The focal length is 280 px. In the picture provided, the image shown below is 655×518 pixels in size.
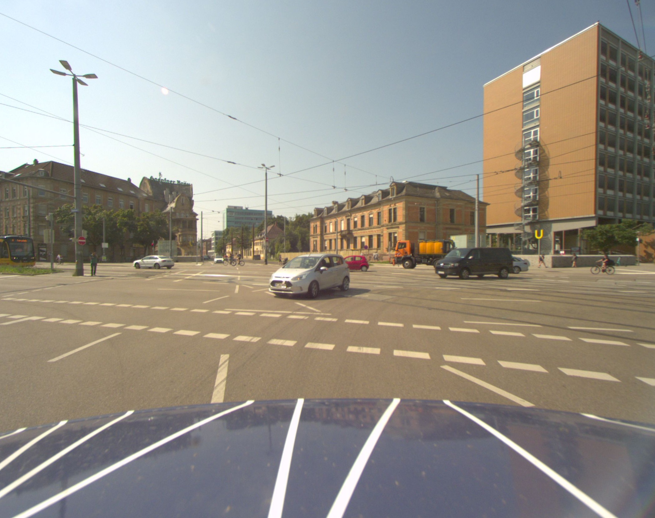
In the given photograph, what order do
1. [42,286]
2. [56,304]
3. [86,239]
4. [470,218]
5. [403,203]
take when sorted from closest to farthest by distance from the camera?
1. [56,304]
2. [42,286]
3. [86,239]
4. [403,203]
5. [470,218]

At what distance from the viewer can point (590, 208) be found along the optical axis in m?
50.2

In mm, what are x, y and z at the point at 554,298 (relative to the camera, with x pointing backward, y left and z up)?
(-11355, -8280, -1466)

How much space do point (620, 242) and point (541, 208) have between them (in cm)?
1202

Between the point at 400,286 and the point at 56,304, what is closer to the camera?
the point at 56,304

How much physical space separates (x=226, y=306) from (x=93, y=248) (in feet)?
212

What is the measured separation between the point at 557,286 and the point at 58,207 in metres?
70.7

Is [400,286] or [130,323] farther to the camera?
[400,286]

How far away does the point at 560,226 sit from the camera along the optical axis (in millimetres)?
54054

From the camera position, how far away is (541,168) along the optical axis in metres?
56.0

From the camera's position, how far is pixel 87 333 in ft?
18.6

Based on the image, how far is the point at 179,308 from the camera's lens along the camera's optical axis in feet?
27.6

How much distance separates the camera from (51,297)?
10.2 m

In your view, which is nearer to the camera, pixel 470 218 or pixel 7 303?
pixel 7 303

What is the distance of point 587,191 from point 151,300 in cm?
6455

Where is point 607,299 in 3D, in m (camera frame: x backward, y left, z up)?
(-11.15, -9.88, -1.46)

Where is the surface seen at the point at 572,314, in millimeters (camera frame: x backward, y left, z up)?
(-8565, -6716, -1523)

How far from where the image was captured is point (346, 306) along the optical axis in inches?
355

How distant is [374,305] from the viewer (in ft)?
30.9

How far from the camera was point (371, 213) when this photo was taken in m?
56.2

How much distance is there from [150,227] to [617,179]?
288 ft

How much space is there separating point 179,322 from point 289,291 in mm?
3665

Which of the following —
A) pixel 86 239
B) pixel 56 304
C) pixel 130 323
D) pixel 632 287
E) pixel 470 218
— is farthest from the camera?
pixel 470 218
